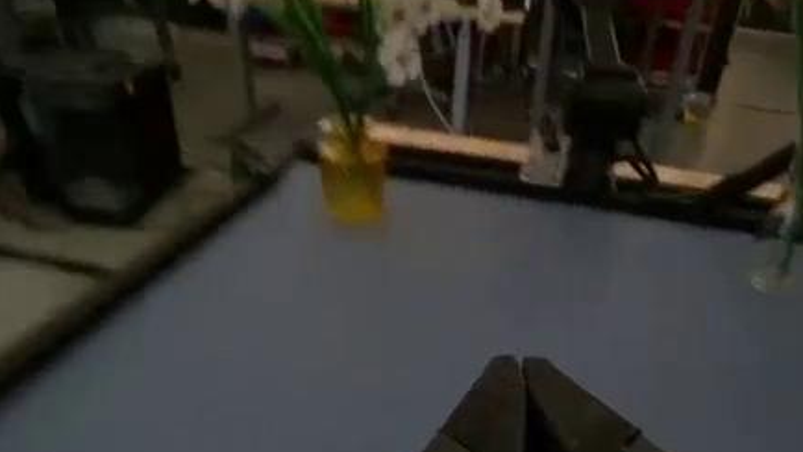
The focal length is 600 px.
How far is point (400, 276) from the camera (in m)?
0.555
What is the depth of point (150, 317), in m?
0.476
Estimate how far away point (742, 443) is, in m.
0.410
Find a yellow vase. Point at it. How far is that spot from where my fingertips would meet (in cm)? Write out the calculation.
Where the fingertips would meet: pixel (529, 390), depth ≈ 11.0 cm
Yellow vase: pixel (352, 158), depth ≈ 60.7 cm
Ahead = object depth - fingertip depth = 60.7 - 11.0 = 49.7 cm
Right of the fingertips ≈ -13.3 cm
Down from the fingertips ≈ -14.7 cm
Straight-line distance = sqrt(ahead^2 + right^2 + down^2) = sqrt(49.7^2 + (-13.3)^2 + (-14.7)^2) = 53.5 cm
